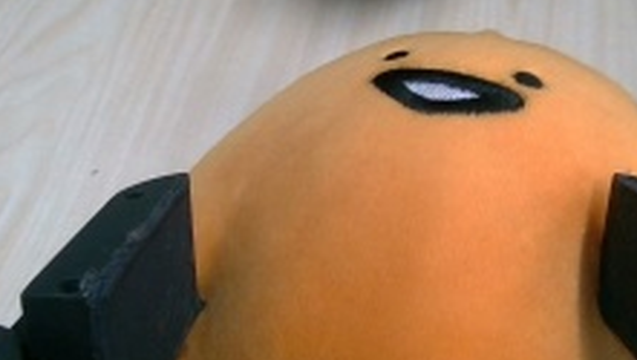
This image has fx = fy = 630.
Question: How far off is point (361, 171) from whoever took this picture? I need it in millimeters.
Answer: 109mm

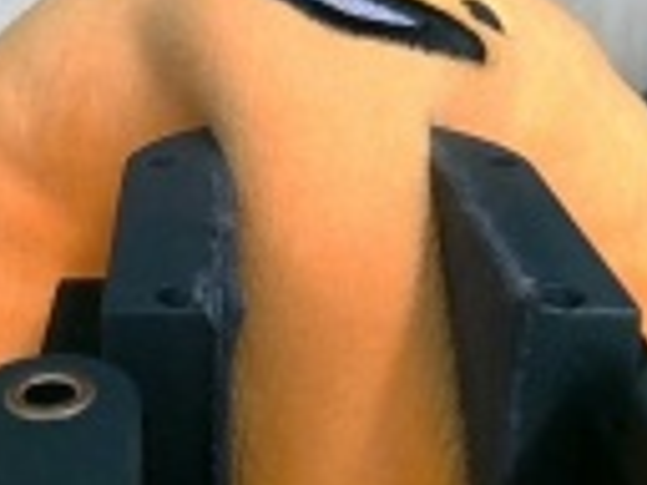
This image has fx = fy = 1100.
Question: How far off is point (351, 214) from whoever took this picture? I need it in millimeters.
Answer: 86mm

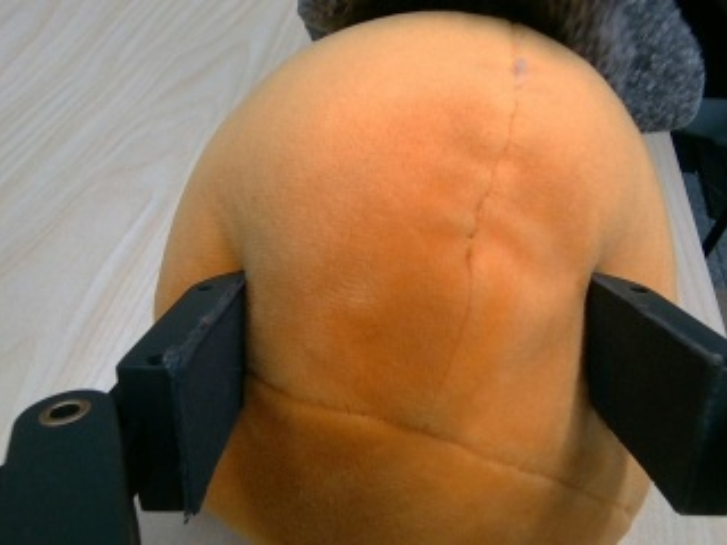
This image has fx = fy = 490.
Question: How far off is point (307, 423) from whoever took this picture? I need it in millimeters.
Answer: 82mm

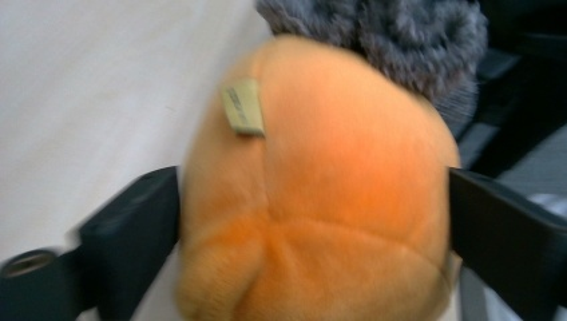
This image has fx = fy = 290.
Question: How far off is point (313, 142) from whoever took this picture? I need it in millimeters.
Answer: 78mm

